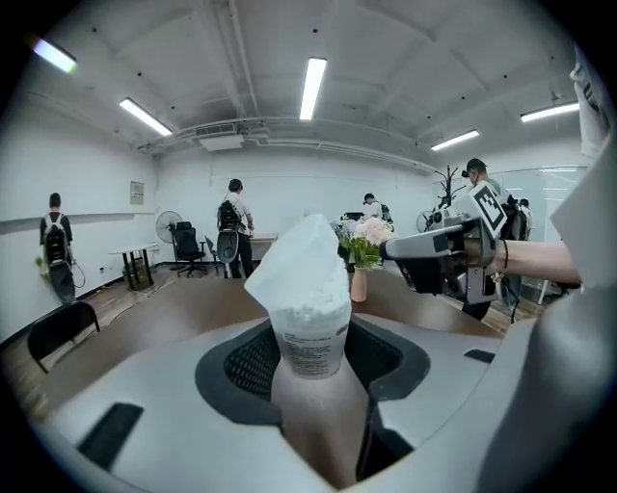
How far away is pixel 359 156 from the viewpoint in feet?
10.750

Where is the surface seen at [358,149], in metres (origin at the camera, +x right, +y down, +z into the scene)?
(1.064, -2.080, 2.789)

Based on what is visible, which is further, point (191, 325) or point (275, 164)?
point (275, 164)

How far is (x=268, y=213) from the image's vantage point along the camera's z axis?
3153 mm

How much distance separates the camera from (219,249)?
5.524 feet

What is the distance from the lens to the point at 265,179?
119.88 inches

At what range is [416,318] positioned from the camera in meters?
0.359

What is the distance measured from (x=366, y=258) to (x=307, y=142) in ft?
10.036

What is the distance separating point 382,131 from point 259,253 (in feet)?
12.177

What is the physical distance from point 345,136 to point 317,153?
82.2 centimetres

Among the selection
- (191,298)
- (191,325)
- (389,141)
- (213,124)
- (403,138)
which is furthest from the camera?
(389,141)

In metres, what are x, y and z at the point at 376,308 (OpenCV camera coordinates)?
(0.225, 0.218, 0.444)

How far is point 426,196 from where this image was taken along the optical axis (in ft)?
12.337

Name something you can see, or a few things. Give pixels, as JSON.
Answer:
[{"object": "clear cotton swab container", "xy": [311, 335]}]

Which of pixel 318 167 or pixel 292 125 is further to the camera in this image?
pixel 318 167

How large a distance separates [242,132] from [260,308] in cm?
337.7

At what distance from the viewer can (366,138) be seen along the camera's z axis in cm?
303.8

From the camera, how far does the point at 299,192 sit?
3190 mm
